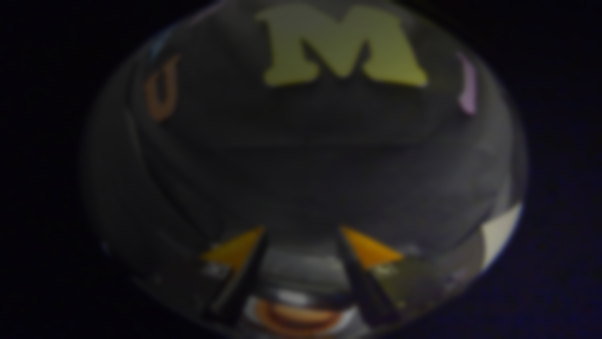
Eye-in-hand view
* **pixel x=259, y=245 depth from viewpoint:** 11 cm.
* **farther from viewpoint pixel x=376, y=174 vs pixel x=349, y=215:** Pixel x=349, y=215.
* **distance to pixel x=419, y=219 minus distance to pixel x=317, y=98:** 22 cm.
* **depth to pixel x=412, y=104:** 26 cm.
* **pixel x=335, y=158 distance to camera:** 40 cm.
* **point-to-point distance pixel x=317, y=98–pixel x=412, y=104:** 24 cm.
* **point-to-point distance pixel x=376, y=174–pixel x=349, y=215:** 23 cm.
